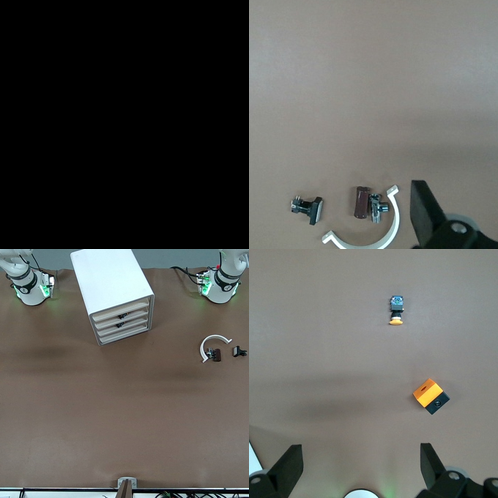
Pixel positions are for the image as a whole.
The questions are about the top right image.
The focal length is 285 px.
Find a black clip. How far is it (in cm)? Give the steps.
Location: (307, 206)
Edge pixels: (290, 210), (320, 211)
Size in the image = sqrt((320 - 290)^2 + (211 - 210)^2) = 30 px
Physical size ≈ 6.6 cm
Depth = focal length * physical size / size in the image = 285 * 6.6 / 30 = 62.7 cm
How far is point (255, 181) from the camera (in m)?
0.628
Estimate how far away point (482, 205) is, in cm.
63.1
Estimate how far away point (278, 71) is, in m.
0.626
